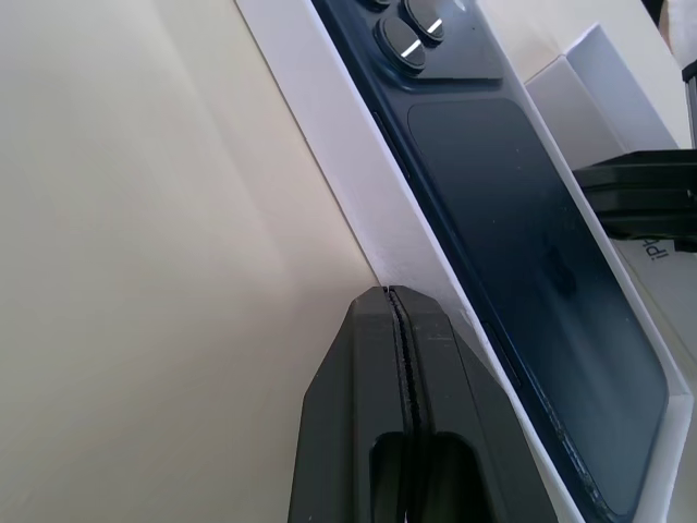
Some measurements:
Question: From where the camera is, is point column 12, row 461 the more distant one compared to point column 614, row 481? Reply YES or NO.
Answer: NO

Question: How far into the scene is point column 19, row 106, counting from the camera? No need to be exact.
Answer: Roughly 80 mm.

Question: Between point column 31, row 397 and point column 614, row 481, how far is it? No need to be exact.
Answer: Somewhere around 116 mm.

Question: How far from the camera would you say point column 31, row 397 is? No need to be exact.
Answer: Roughly 68 mm from the viewpoint.

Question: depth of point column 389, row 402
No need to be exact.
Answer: 60 mm.

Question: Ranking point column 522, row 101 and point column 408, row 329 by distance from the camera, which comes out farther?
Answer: Looks like point column 522, row 101.

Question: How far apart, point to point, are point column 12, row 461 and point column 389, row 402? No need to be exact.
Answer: Just about 59 mm.

